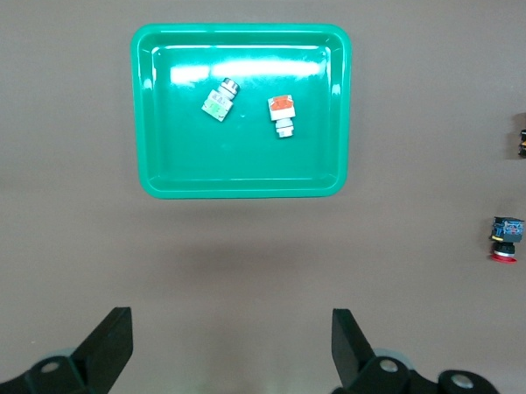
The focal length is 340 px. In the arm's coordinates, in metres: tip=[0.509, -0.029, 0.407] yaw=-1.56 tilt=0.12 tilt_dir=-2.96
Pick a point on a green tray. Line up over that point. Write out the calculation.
Green tray: pixel (192, 155)
Going straight down, the gripper lands at: (243, 173)
Offset right in the image ≈ -0.083 m
Offset up in the image ≈ 0.032 m
Image right, in the arm's axes = (cos(yaw), sin(yaw)) = (cos(-1.56), sin(-1.56)) = (0.011, -1.000)
Image up, in the arm's axes = (-sin(yaw), cos(yaw)) = (1.000, 0.011)
Move = offset right · image right + offset up · image up = -0.083 · (0.011, -1.000) + 0.032 · (1.000, 0.011) = (0.031, 0.083) m
Target = tip + move = (0.509, -0.029) + (0.031, 0.083) = (0.540, 0.054) m
Distance to move = √(0.031² + 0.083²) = 0.089 m
Lined up before the move (within 0.02 m)? 0.089 ≥ 0.02, so no
